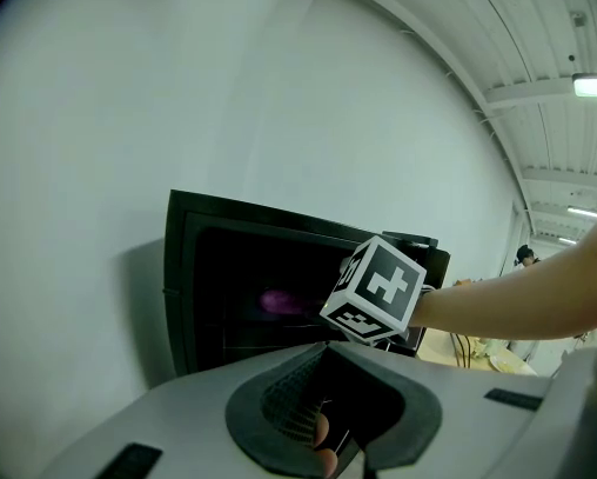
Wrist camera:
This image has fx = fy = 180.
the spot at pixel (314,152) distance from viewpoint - 0.76 m
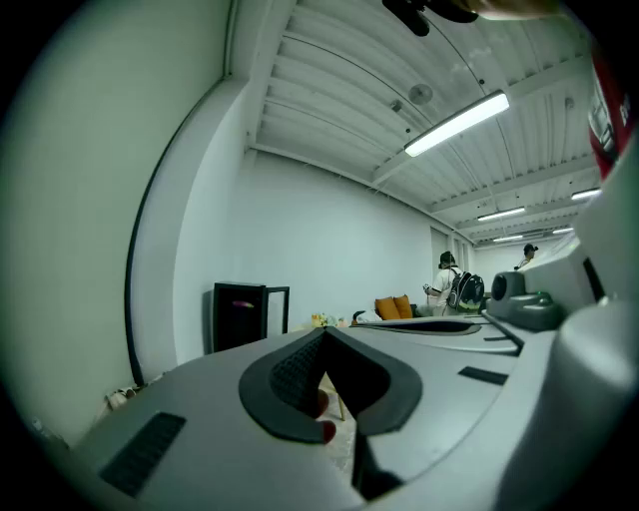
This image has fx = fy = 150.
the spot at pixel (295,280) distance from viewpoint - 1.74 m
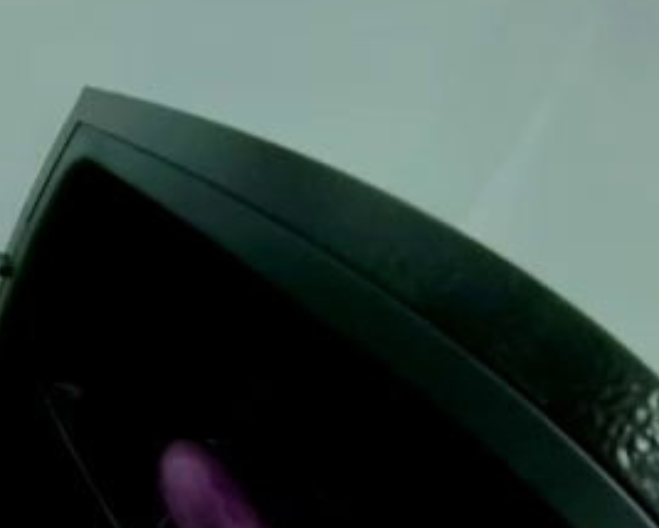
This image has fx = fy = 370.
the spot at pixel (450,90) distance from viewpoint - 0.71 m
